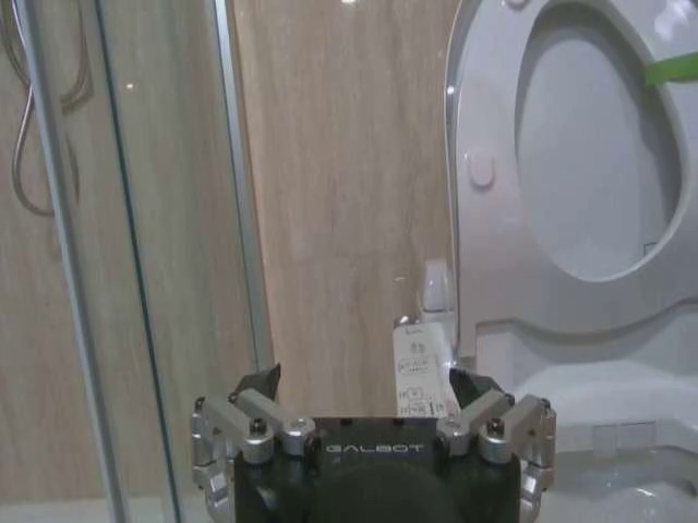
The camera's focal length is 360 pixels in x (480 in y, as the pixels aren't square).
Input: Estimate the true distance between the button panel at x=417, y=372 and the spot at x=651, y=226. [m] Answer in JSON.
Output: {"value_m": 0.370}
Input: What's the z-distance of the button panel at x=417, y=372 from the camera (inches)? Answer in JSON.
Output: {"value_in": 20.9}
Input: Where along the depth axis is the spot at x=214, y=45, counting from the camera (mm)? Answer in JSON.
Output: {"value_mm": 749}
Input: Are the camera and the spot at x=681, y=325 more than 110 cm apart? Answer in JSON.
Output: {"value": false}
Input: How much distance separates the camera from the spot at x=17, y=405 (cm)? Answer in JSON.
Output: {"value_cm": 88.3}
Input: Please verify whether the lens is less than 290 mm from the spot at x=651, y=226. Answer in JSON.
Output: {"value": false}
